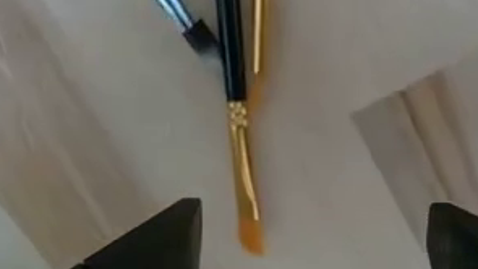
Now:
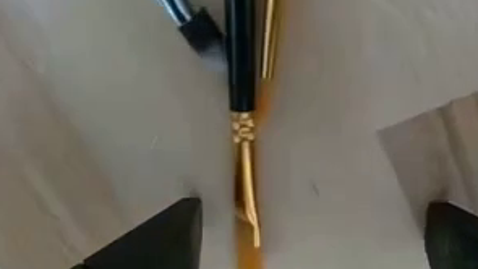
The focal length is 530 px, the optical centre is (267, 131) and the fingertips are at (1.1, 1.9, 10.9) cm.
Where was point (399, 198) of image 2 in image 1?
[374, 172]
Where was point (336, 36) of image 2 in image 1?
[310, 35]
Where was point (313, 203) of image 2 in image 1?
[303, 180]
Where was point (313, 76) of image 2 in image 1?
[293, 69]
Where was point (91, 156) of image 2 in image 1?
[117, 150]
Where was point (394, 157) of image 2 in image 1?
[367, 136]
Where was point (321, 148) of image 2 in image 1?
[305, 130]
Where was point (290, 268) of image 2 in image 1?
[288, 240]
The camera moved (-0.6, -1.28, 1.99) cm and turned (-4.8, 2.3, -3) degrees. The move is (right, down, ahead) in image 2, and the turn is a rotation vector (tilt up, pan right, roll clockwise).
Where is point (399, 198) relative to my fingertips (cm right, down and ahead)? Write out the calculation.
In image 1: (374, 172)
Lens distortion: small
Without the rotation = (374, 172) rotated by (4.8, -2.3, 3) degrees = (351, 132)
Parallax in y = 132 - 198 = -66 px
Pixels from centre = 132 - 131 = 1 px
Depth = (focal length · move down - pixels from centre · move ahead) / parallax = (530 · (-1.28) - 1 · 1.99) / (-66) = (-678.4 - 1.99) / (-66) = -680.39 / (-66) = 10.3 cm
Right of the camera = (x - centre x) · depth / focal length = (399 - 267) · 10.3 / 530 = 2.6 cm
Down from the camera = (y - centre y) · depth / focal length = (198 - 131) · 10.3 / 530 = 1.3 cm
Offset = (right, down, depth) - fingertips = (2.6, 1.3, 10.3) - (1.1, 1.9, 10.9) = (1.5, -0.6, -0.6) cm
Between the fingers? yes
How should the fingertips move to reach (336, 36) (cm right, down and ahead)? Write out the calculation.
In image 1: (310, 35)
Lens distortion: small
Without the rotation = (310, 35) rotated by (4.8, -2.3, 3) degrees = (295, -9)
Parallax in y = -9 - 36 = -45 px
Pixels from centre = -9 - 131 = -140 px
Depth = (focal length · move down - pixels from centre · move ahead) / parallax = (530 · (-1.28) - (-140) · 1.99) / (-45) = (-678.4 - (-278.6)) / (-45) = -399.8 / (-45) = 8.9 cm
Right of the camera = (x - centre x) · depth / focal length = (336 - 267) · 8.9 / 530 = 1.2 cm
Down from the camera = (y - centre y) · depth / focal length = (36 - 131) · 8.9 / 530 = -1.6 cm
Offset = (right, down, depth) - fingertips = (1.2, -1.6, 8.9) - (1.1, 1.9, 10.9) = (0.1, -3.5, -2.0) cm
Between the fingers? no
